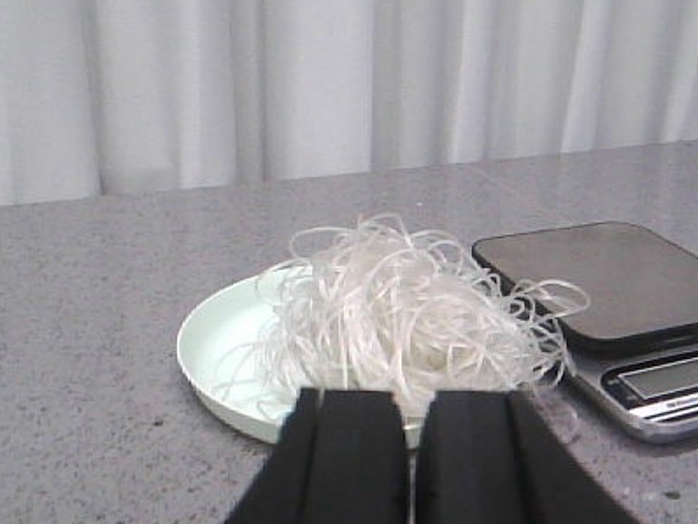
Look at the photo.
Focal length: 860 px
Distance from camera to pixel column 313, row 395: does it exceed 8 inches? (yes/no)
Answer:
no
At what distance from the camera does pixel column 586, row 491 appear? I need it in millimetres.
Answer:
87 millimetres
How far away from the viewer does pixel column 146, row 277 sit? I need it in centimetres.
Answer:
58.2 centimetres
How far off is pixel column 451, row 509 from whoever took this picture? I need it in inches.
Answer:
3.6 inches
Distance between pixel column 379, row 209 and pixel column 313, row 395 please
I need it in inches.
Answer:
23.8 inches
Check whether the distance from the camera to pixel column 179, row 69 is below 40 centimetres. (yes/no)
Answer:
no
